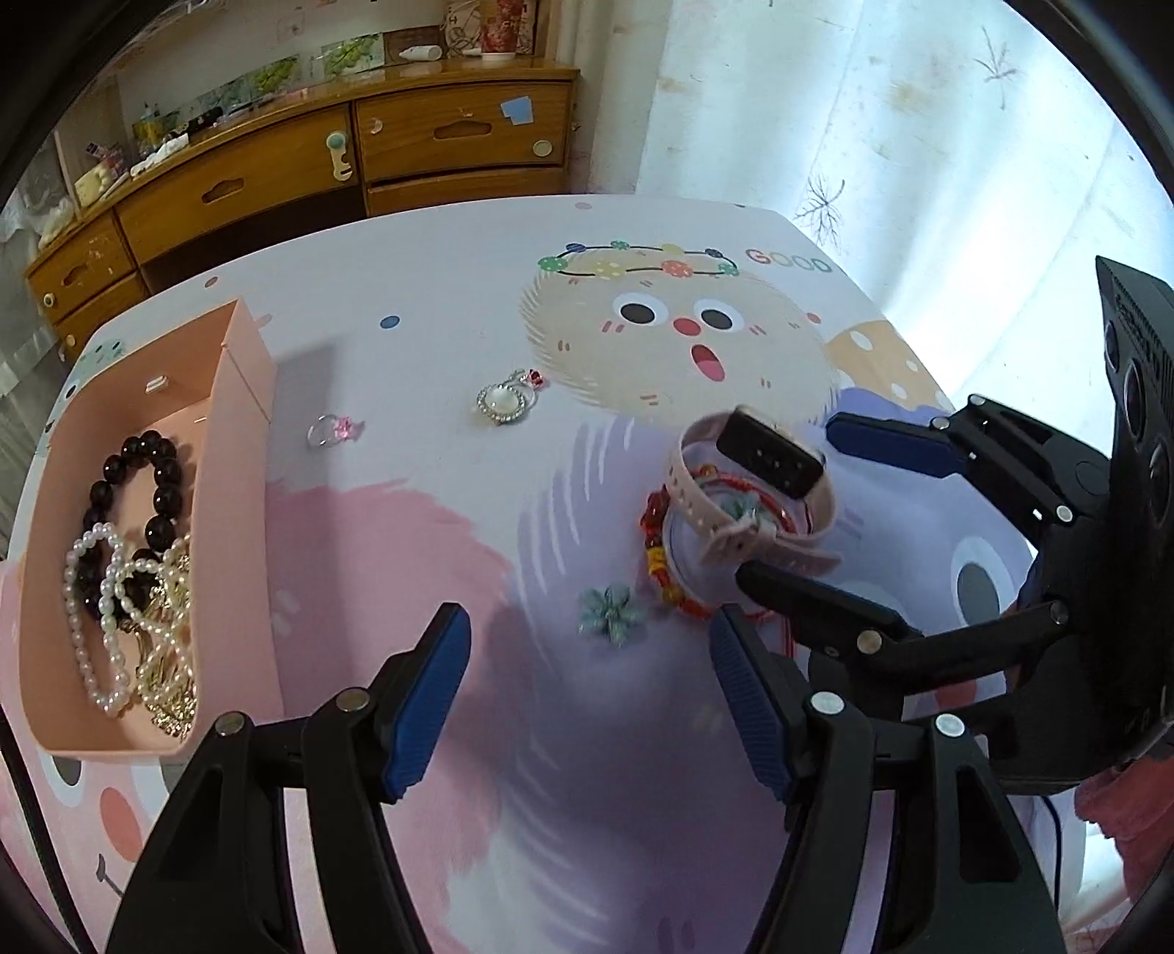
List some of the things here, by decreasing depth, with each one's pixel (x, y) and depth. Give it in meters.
wooden drawer cabinet: [454, 188], 0.595 m
pink gem ring: [509, 401], 0.180 m
pink gem ring: [329, 430], 0.168 m
red beaded bracelet: [651, 522], 0.156 m

